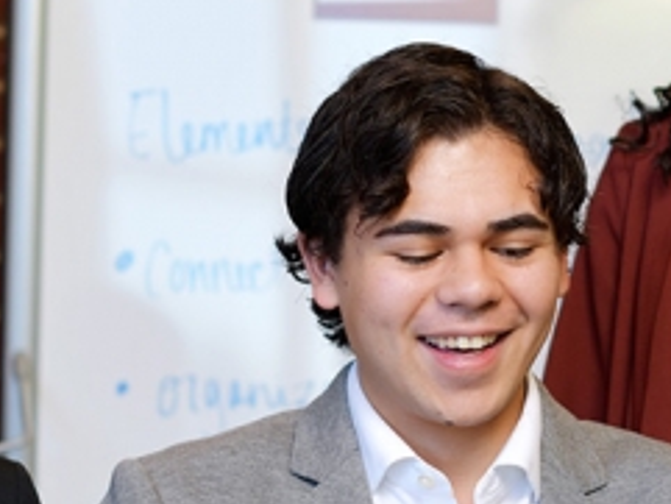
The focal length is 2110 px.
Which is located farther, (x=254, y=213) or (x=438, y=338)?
(x=254, y=213)

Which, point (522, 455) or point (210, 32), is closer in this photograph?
point (522, 455)

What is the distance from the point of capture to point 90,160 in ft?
10.0

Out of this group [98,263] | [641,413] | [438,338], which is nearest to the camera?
[438,338]

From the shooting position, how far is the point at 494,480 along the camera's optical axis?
76.4 inches

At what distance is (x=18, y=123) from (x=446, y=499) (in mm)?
1333

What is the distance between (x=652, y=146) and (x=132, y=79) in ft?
3.00

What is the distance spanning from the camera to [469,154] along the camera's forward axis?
1.88 metres

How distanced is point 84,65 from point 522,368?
1.33 meters

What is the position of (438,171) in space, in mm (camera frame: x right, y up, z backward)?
(91, 72, -1870)

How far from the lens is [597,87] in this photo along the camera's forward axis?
121 inches

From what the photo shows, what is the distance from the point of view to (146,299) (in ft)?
9.97

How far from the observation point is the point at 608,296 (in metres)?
2.41

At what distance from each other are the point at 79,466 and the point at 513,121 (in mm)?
1304

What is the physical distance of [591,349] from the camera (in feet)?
7.93

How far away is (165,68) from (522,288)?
1303 millimetres

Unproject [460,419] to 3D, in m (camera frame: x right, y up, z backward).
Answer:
(0.11, -0.15, -1.88)

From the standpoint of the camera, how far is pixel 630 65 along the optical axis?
3.07m

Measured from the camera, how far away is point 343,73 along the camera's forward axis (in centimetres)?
307

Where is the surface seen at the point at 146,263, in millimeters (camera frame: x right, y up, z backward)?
(-270, -16, -3047)

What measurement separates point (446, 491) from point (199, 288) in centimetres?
118

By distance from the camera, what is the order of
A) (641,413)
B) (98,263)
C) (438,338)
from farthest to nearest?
(98,263) → (641,413) → (438,338)

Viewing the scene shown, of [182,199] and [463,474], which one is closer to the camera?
[463,474]
